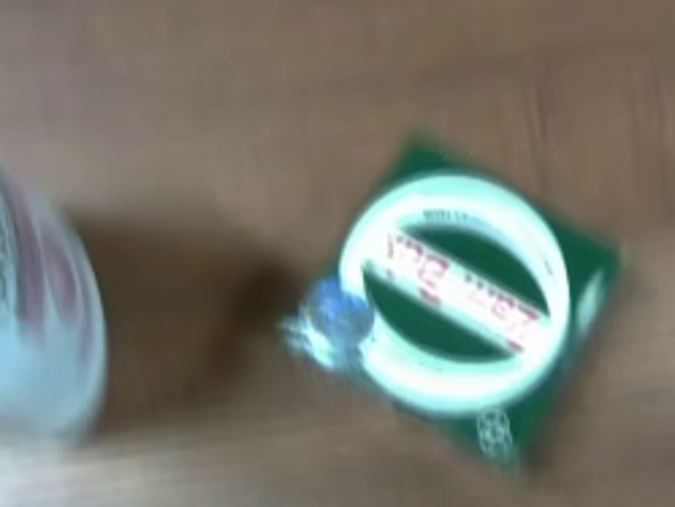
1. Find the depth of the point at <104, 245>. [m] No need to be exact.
0.25 metres
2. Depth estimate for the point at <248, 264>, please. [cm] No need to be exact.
24 centimetres
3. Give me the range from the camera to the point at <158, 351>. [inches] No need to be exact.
9 inches
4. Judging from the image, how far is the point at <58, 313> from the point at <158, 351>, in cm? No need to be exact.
4 centimetres
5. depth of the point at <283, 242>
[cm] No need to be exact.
24 centimetres
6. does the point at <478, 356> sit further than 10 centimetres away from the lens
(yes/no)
yes
